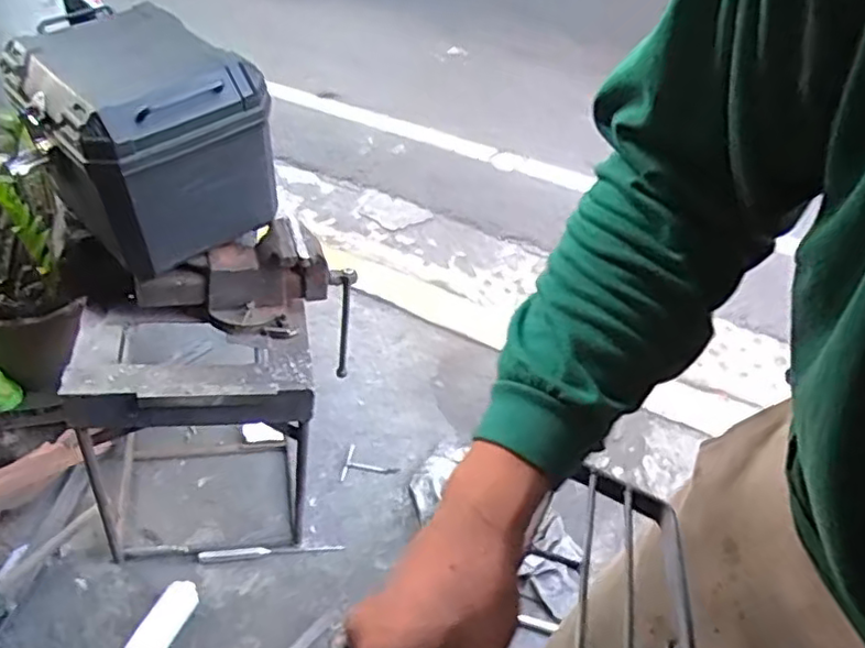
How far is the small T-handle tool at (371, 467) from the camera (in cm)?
161.9
